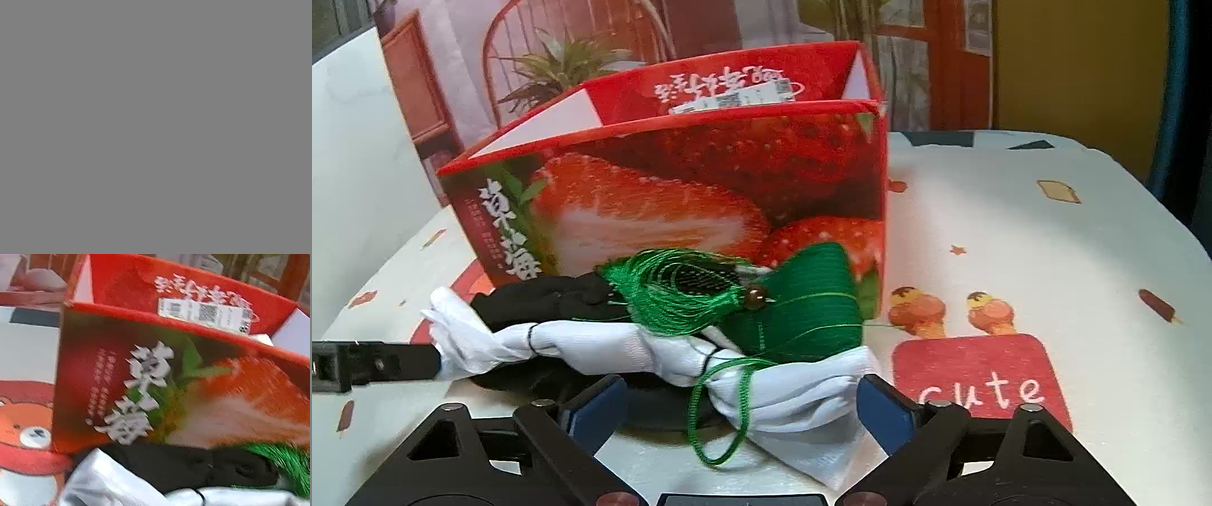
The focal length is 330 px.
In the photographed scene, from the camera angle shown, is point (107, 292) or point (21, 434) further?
point (107, 292)

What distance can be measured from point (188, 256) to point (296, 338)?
315 mm

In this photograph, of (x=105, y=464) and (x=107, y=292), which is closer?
(x=105, y=464)

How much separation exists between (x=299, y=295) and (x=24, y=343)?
24.08 inches

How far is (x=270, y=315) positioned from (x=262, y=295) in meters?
0.034

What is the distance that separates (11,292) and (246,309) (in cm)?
45.4

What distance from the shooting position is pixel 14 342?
0.393 metres

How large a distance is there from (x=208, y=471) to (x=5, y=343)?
0.298 metres

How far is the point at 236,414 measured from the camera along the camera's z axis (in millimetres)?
247

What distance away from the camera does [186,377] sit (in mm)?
226

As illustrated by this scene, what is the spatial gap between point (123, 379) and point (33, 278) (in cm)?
48.9

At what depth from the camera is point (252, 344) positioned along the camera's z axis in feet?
0.712

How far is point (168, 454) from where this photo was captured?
0.750ft

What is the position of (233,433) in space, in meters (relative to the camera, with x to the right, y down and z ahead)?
(0.064, 0.041, 0.258)

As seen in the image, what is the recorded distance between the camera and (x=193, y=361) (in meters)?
0.220

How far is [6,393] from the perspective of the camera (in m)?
0.303

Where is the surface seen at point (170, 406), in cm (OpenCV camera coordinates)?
(1.1, 1.9, 23.8)

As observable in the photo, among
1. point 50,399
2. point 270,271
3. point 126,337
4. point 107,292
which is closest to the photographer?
point 126,337

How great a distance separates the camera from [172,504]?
193 mm

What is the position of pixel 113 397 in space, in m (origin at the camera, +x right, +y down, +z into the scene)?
(-0.029, 0.012, 0.229)

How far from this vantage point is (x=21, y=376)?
0.334m

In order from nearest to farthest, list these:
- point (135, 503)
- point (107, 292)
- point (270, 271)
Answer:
1. point (135, 503)
2. point (107, 292)
3. point (270, 271)

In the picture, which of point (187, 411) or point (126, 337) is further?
point (187, 411)
